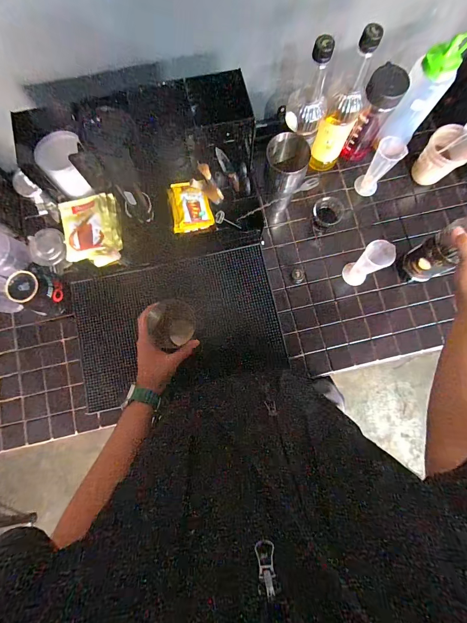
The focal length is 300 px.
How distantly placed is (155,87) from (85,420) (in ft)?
2.131

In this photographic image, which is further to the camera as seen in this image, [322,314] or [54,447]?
[54,447]

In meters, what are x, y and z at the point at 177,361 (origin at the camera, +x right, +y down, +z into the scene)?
(-0.098, 0.087, 0.514)

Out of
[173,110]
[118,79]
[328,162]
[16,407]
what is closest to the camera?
[118,79]

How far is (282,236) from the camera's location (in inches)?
26.98

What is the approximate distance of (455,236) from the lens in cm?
48.8

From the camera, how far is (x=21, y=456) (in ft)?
4.594

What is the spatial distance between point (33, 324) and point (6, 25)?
2.194ft

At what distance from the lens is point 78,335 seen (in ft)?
2.107

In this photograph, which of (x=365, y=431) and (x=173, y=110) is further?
(x=365, y=431)

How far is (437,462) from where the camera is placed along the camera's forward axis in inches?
15.03

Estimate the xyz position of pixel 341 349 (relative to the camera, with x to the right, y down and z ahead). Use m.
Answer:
(0.233, 0.083, 0.640)

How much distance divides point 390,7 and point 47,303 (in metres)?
0.896

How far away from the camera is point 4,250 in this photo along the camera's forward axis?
59.6cm

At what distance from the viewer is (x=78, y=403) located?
628mm

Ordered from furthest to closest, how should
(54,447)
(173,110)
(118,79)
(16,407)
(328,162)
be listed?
(54,447)
(328,162)
(16,407)
(173,110)
(118,79)

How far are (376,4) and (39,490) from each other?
2.007m

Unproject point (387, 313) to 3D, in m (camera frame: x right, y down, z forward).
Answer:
(0.339, 0.005, 0.653)

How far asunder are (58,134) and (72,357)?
17.09 inches

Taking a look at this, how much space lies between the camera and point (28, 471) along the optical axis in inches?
54.90

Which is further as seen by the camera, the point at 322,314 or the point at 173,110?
the point at 322,314

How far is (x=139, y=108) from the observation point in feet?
1.675

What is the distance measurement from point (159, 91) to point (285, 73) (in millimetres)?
286
